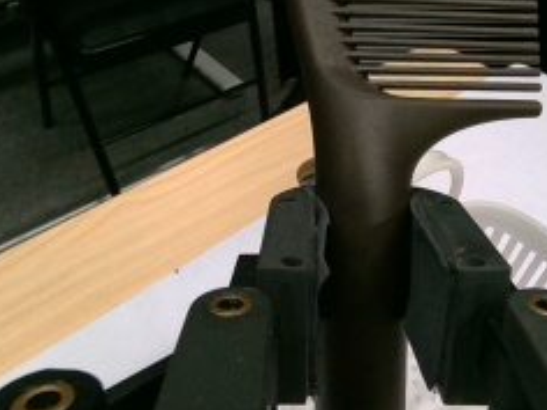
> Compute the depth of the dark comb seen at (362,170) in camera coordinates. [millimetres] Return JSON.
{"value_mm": 99}
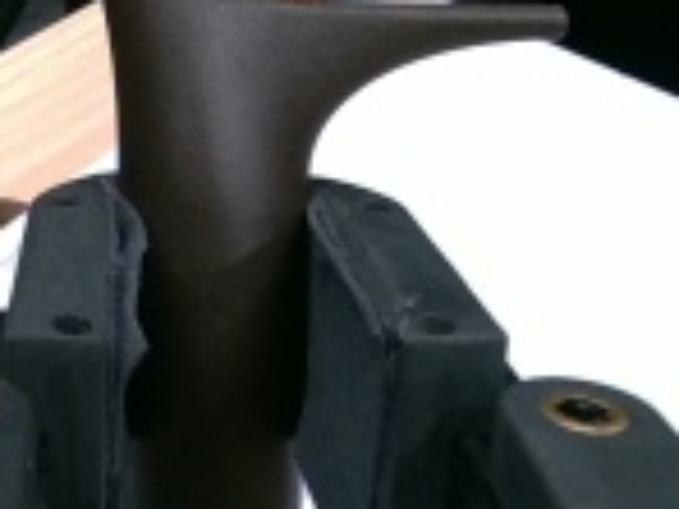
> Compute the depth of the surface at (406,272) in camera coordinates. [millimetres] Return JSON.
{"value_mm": 92}
